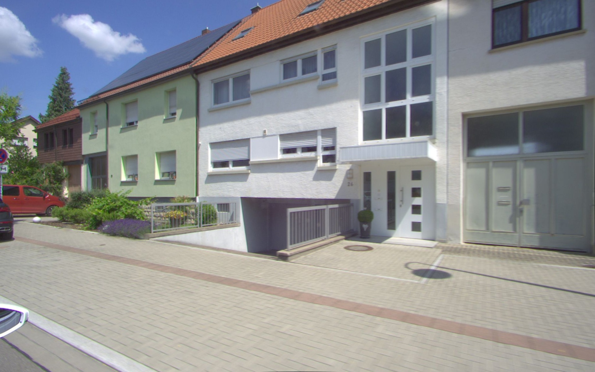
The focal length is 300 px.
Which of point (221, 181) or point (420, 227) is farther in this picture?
point (221, 181)

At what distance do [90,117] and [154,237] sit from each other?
48.6ft

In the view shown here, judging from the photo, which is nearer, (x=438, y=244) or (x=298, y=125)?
(x=438, y=244)

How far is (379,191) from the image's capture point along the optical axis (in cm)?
963

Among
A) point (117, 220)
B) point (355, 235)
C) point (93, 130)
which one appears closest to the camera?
point (355, 235)

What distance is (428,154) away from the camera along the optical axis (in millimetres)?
7328

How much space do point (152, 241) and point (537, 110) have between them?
35.8ft

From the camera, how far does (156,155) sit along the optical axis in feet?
51.6

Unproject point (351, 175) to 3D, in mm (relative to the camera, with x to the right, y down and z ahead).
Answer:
(1753, -494, 9945)

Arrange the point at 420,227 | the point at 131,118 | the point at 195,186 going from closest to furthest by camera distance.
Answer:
the point at 420,227, the point at 195,186, the point at 131,118

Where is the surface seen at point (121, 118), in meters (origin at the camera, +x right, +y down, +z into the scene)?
(-10.21, -4.04, 17.60)

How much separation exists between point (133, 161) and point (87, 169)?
5.26 meters

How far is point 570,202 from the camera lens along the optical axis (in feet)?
23.9

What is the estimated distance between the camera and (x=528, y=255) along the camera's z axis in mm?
7083

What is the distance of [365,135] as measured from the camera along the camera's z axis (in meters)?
10.2

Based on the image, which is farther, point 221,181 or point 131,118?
point 131,118

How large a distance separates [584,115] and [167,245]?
11213 mm

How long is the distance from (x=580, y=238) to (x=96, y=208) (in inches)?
604

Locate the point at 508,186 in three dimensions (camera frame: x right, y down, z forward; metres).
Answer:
(5.50, -0.12, 7.94)

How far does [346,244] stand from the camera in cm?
828

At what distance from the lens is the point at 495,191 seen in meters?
8.08

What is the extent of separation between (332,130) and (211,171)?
6.22m

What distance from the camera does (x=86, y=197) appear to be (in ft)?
49.2
